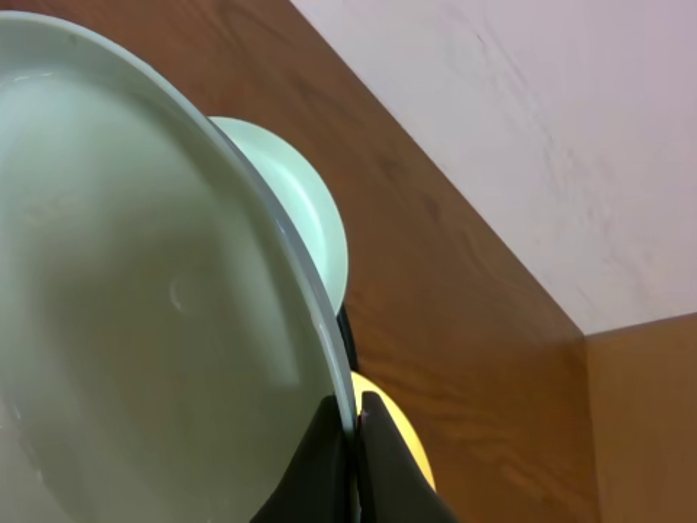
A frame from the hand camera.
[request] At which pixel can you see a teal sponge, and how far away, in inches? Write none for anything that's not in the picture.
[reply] none
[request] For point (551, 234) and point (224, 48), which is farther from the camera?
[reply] point (551, 234)
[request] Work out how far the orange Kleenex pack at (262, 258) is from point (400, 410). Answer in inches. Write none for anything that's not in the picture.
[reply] none
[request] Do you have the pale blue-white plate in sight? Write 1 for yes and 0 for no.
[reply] 1
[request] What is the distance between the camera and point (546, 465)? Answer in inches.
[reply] 24.5in
